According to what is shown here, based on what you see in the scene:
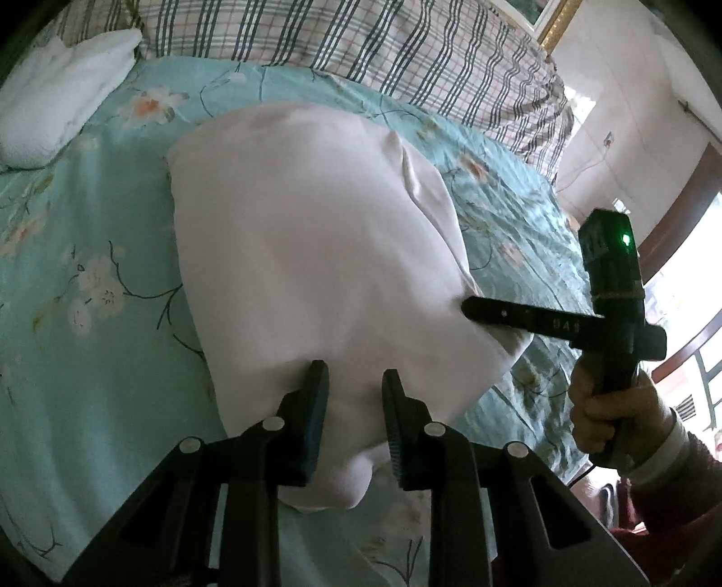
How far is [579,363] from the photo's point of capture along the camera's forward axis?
6.66 inches

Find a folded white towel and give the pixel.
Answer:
(59,108)

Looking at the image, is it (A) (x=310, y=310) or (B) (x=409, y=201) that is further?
(B) (x=409, y=201)

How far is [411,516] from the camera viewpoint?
12.2 cm

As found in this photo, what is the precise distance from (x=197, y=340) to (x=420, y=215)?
0.632 ft

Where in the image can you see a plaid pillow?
(406, 49)

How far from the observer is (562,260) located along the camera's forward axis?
42.4 cm

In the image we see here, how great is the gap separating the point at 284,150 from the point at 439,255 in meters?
0.142

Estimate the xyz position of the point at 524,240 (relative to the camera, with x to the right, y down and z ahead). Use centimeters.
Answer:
(27.8, -10.3, 39.3)

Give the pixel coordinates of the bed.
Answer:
[90,316]

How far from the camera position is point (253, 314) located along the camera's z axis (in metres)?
0.113

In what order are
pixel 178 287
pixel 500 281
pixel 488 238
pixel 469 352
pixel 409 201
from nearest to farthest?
pixel 178 287 < pixel 469 352 < pixel 409 201 < pixel 500 281 < pixel 488 238

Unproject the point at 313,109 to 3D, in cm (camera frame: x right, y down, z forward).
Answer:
(-3.6, -16.2, 19.1)

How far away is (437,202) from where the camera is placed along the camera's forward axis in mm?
253

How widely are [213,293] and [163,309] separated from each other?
0.054 m

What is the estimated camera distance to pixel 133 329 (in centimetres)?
11.7

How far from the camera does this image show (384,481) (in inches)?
5.12

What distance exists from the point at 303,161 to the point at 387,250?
0.258 ft

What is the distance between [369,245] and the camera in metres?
0.163

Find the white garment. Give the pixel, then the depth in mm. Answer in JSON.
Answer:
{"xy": [307, 252], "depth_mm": 137}

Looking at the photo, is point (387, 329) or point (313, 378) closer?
point (313, 378)
